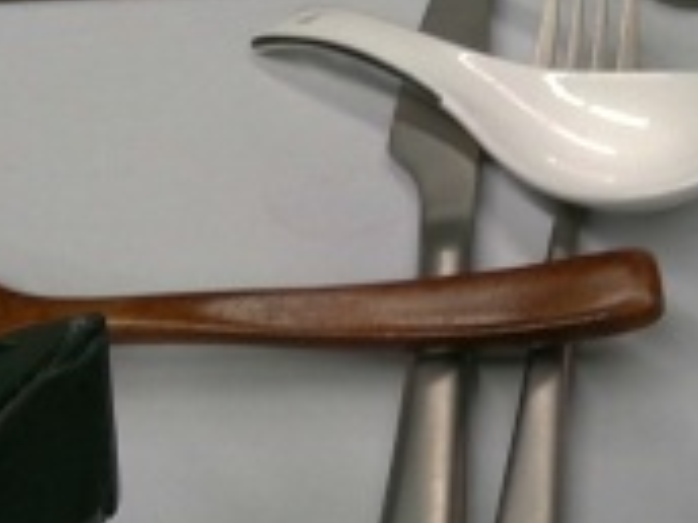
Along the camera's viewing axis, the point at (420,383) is 14.7 cm out.
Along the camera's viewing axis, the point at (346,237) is 17.9 cm out.
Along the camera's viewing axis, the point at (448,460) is 13.7 cm out.
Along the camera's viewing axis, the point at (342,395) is 15.4 cm out.
